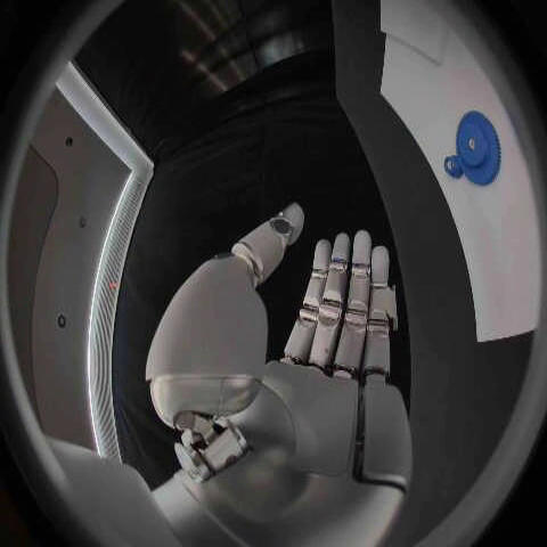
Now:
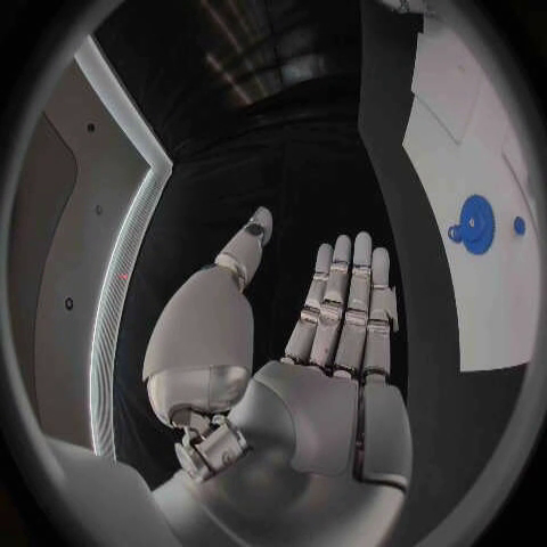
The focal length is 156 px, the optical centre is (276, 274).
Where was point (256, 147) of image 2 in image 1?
[237, 134]
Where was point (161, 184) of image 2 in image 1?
[143, 186]
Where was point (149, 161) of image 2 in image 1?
[130, 165]
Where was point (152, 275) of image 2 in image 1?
[140, 279]
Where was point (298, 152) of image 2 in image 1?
[279, 132]
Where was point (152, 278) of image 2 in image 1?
[140, 283]
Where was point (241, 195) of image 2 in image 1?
[222, 184]
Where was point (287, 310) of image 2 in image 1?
[277, 295]
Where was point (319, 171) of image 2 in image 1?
[302, 148]
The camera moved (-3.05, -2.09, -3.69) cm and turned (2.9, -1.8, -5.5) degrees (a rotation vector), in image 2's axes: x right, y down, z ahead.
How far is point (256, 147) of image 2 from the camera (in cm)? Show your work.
In image 1: (237, 134)
Lens distortion: too large to triangulate
Estimated depth: about 99.1 cm
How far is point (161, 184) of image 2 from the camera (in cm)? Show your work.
In image 1: (143, 186)
Lens distortion: too large to triangulate
Estimated depth: about 128.3 cm
